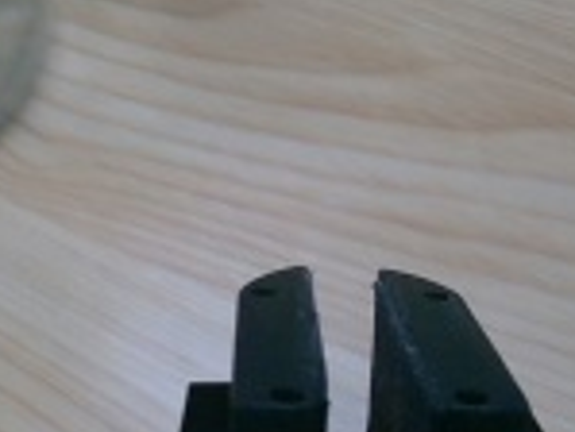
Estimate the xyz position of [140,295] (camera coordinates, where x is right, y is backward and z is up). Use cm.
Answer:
(-2.8, -16.0, -1.5)

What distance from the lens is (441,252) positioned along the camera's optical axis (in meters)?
0.17

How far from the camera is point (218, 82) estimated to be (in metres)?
0.20

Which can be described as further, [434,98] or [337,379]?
[434,98]

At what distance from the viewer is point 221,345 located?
0.15 meters

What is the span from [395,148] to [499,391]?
114 mm

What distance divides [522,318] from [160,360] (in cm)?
6.7

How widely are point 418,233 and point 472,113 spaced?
3.9 centimetres

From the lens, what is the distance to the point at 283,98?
199 millimetres

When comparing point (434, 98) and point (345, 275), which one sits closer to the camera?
point (345, 275)

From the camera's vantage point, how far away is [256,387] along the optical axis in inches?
3.07

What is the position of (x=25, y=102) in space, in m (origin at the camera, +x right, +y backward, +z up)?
(-0.062, -0.201, 0.026)

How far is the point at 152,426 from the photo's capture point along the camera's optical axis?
140 millimetres

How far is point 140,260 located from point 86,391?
3.1cm

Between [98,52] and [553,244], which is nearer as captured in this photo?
[553,244]

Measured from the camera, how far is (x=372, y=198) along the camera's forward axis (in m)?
0.18

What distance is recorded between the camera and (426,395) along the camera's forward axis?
7.6cm

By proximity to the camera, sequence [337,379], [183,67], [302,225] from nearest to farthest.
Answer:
[337,379] → [302,225] → [183,67]

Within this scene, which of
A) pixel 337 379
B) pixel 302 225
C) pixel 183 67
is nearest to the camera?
pixel 337 379

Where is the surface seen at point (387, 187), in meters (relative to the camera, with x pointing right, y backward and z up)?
(0.021, -0.178, 0.006)

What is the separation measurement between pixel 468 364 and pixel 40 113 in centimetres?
14.4

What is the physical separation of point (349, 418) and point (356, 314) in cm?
2.8

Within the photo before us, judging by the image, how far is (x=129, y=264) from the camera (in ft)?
0.54
